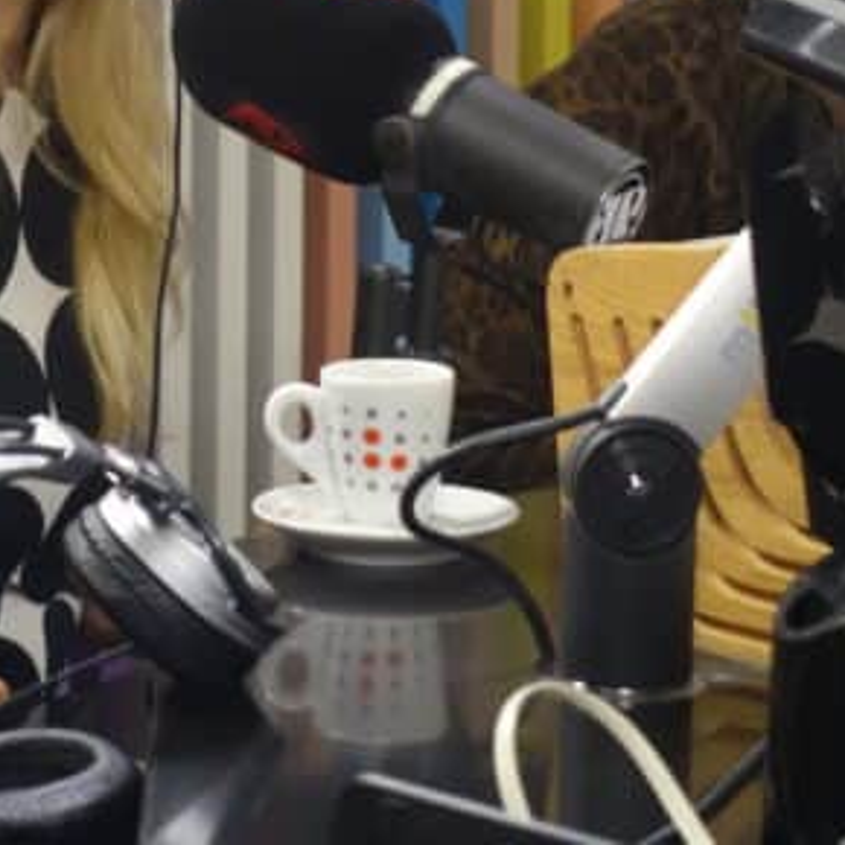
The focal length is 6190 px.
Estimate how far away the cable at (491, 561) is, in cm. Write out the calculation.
Opposite edges: (545, 415), (545, 672)
True span ≈ 10.5 cm
Span in the image = 672 - 415 = 257 px
Distance from the camera = focal length * true span / span in the image = 6190 * 10.5 / 257 = 252.9 cm
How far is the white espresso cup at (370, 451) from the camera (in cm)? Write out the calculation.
Opposite edges: (263, 431), (450, 431)
True span ≈ 8.4 cm
Span in the image = 450 - 263 = 187 px
Distance from the camera = focal length * true span / span in the image = 6190 * 8.4 / 187 = 278.1 cm
